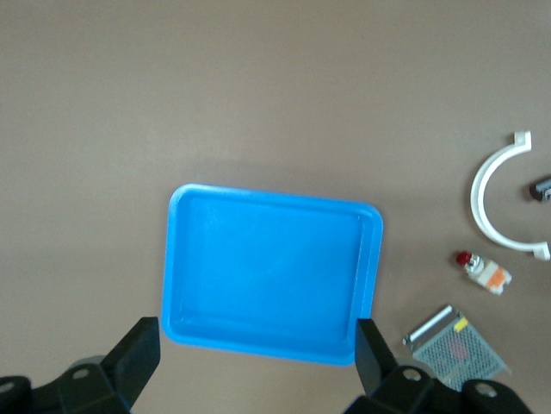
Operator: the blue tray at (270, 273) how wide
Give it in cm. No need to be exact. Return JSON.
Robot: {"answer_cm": 33}
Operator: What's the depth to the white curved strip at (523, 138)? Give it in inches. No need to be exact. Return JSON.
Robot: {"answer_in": 20}
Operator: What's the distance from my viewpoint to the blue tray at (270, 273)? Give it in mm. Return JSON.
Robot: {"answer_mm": 554}
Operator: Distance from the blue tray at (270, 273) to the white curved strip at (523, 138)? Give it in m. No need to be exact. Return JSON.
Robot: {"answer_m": 0.44}
